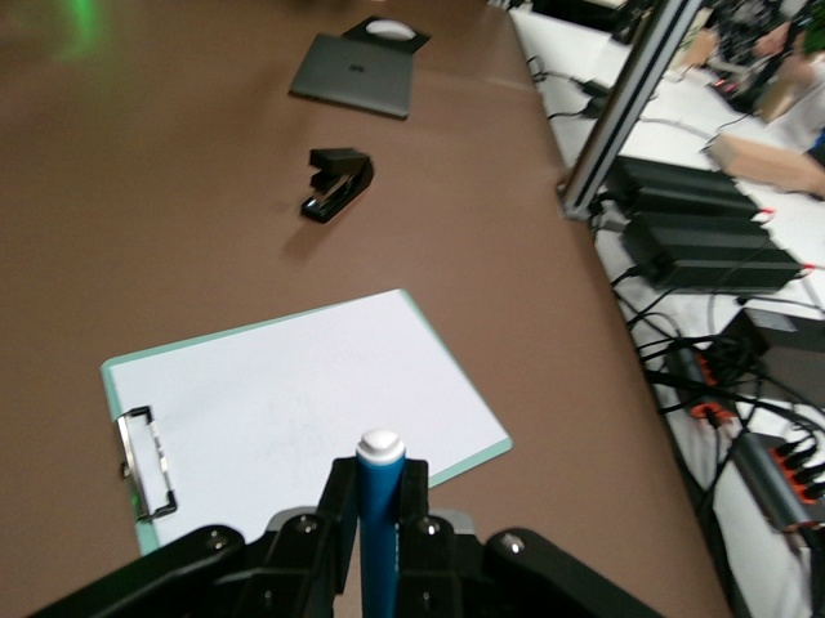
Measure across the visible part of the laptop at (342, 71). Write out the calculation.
Real size ≈ 20.9 cm
Opposite edges: (302, 62), (410, 86)
Apparent size = √((410 − 302)² + (86 − 62)²) = 111 px
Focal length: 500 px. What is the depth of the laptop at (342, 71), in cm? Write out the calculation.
Distance = focal length × real size ÷ apparent size = 500 × 20.9 ÷ 111 = 94.1 cm
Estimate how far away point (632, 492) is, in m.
0.464
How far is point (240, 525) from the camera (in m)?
0.365
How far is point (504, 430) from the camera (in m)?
0.479
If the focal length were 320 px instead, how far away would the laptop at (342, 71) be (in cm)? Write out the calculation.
Distance = focal length × real size ÷ apparent size = 320 × 20.9 ÷ 111 = 60.3 cm
